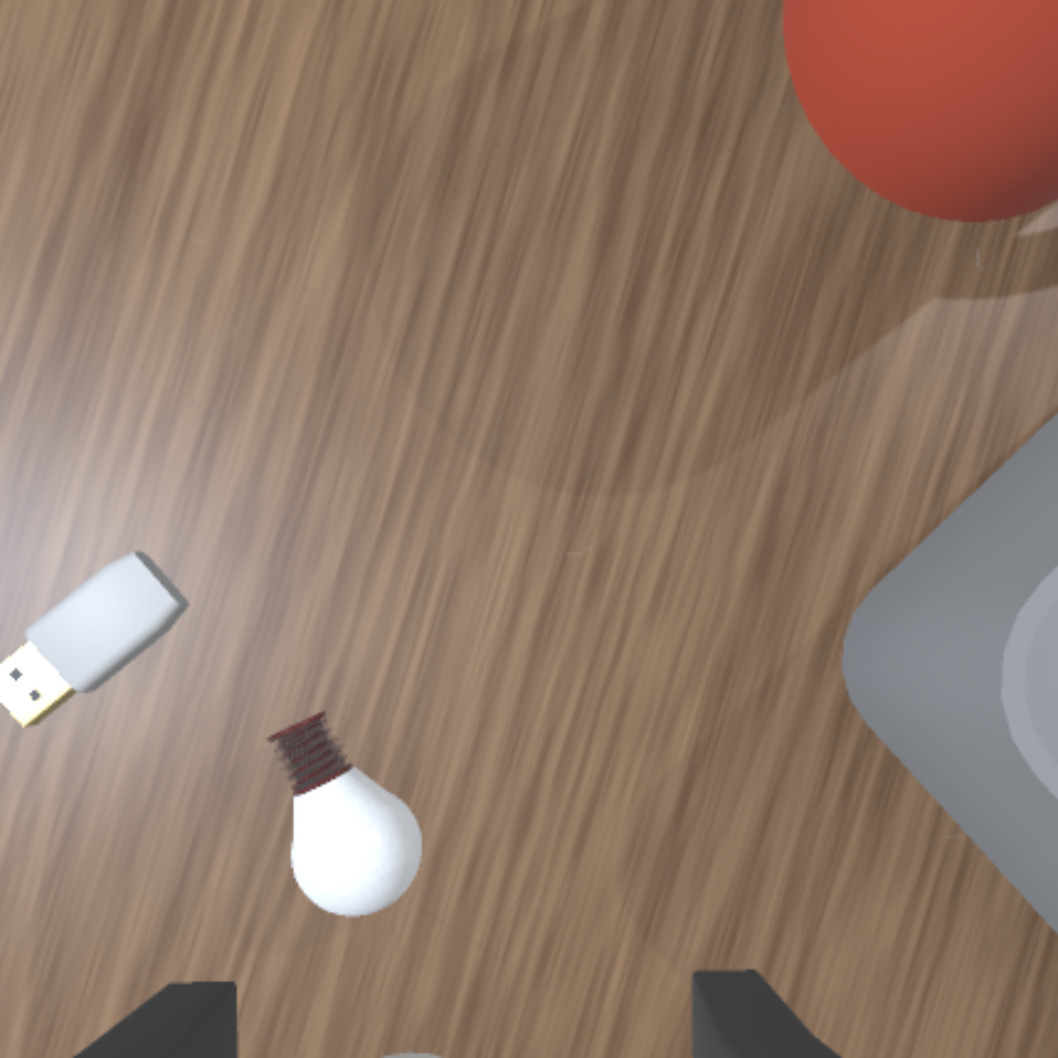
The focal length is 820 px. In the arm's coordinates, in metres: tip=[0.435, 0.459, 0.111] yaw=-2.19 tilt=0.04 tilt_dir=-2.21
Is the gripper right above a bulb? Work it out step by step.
Bulb: pixel (346, 827)
Spot straight below the gripper: (486, 858)
Offset right in the image ≈ -0.024 m
Offset up in the image ≈ 0.013 m
Image right, in the arm's axes = (cos(yaw), sin(yaw)) = (cos(-2.19), sin(-2.19)) = (-0.580, -0.814)
Image up, in the arm's axes = (-sin(yaw), cos(yaw)) = (0.814, -0.580)
Move = offset right × image right + offset up × image up = -0.024 × (-0.580, -0.814) + 0.013 × (0.814, -0.580) = (0.025, 0.012) m
Target = tip + move = (0.435, 0.459) + (0.025, 0.012) = (0.460, 0.471) m
Distance to move = √(0.025² + 0.012²) = 0.028 m
Lined up (within 0.02 m)? 0.028 ≥ 0.02, so no
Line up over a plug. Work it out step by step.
Plug: pixel (87, 637)
Spot straight below the gripper: (486, 858)
Offset right in the image ≈ -0.073 m
Offset up in the image ≈ 0.046 m
Image right, in the arm's axes = (cos(yaw), sin(yaw)) = (cos(-2.19), sin(-2.19)) = (-0.580, -0.814)
Image up, in the arm's axes = (-sin(yaw), cos(yaw)) = (0.814, -0.580)
Move = offset right × image right + offset up × image up = -0.073 × (-0.580, -0.814) + 0.046 × (0.814, -0.580) = (0.080, 0.033) m
Target = tip + move = (0.435, 0.459) + (0.080, 0.033) = (0.515, 0.492) m
Distance to move = √(0.080² + 0.033²) = 0.087 m
Lined up already (within 0.02 m)? 0.087 ≥ 0.02, so no
